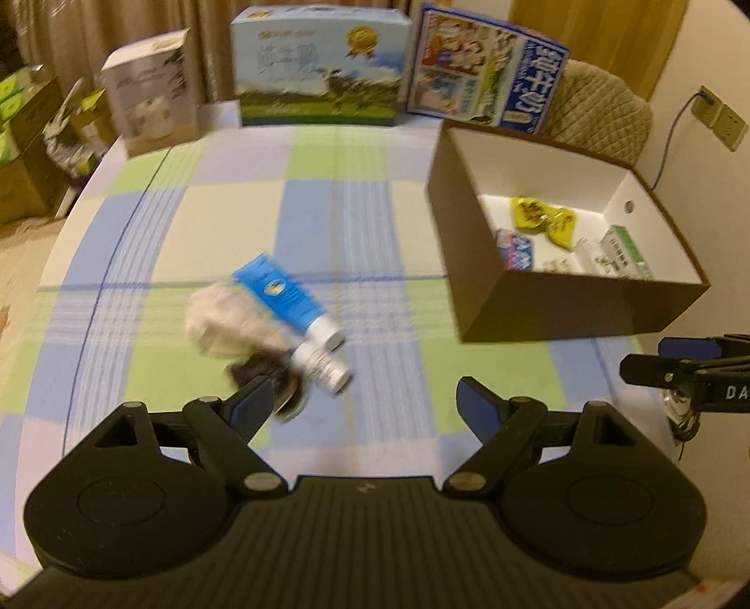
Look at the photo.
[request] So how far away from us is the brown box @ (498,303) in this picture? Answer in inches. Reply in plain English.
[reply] Estimated at 11.2 in.
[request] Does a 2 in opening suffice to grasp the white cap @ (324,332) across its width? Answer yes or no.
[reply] Yes.
